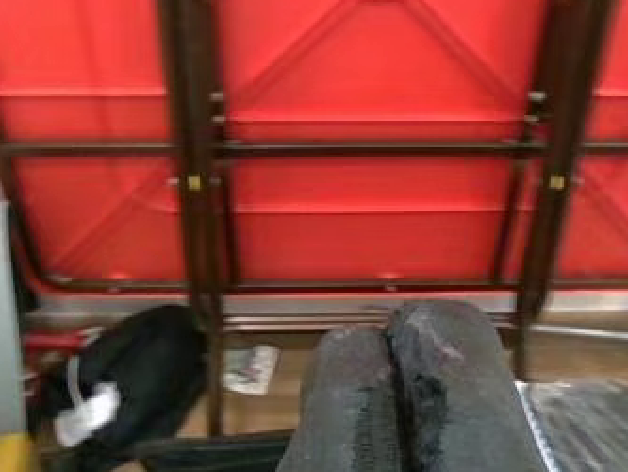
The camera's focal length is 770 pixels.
Estimate, in the real 3D scene, the distance from the surface at [210, 361] to the surface at [127, 19].
The distance is about 16.5 in.
Need the closer of the surface at [417, 136] and the surface at [27, 280] to the camera.
Going with the surface at [417, 136].
Depth to the surface at [72, 391], please.
It's 40.8 in away.
Work out how far the surface at [619, 238] is from the camera's viewpoint.
About 37.6 in.
I want to know how far the surface at [127, 19] is from the camera.
The surface at [127, 19] sits about 30.0 in away.
So is the surface at [210, 361] further from the camera than 60 in, would you say? Write 1 for yes and 0 for no.
0
what depth is the surface at [549, 199] at
Roughly 32.4 in.
